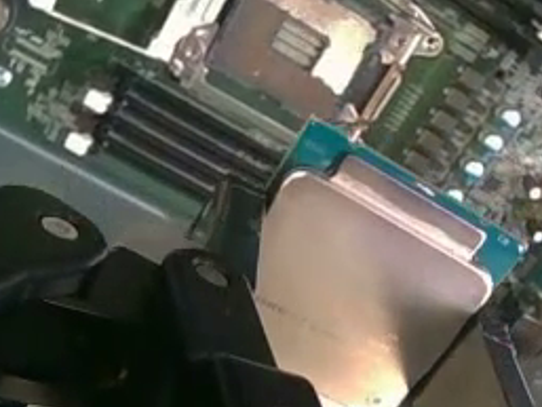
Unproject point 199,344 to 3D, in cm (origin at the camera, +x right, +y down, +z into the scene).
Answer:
(-0.8, 1.6, 9.3)

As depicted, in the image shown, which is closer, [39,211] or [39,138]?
[39,211]

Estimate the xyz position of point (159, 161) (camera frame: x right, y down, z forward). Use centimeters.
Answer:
(-4.8, -1.7, 37.1)

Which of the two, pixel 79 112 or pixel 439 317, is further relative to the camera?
pixel 79 112

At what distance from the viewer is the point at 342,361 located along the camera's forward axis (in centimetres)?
15.0

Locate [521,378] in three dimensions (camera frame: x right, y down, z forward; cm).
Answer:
(4.2, 2.9, 13.4)

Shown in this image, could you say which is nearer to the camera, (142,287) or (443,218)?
(142,287)

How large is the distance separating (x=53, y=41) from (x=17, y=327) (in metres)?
0.274

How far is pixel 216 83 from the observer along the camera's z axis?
35.6cm

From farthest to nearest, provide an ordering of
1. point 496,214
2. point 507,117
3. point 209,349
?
point 496,214 > point 507,117 > point 209,349

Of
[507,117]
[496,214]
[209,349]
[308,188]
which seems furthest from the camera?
[496,214]

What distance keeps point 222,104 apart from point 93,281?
0.258m

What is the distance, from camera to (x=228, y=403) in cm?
8.3

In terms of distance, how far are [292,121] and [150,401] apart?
0.888 ft

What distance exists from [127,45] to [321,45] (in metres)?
0.077

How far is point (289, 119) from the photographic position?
36.2 cm

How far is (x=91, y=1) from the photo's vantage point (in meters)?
0.348

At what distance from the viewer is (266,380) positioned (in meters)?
0.089

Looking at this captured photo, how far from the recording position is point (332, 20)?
13.53 inches

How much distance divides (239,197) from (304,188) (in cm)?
1.2

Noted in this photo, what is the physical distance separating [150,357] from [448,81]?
27.5 centimetres

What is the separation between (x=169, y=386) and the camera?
0.094 meters

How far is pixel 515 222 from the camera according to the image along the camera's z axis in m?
0.376
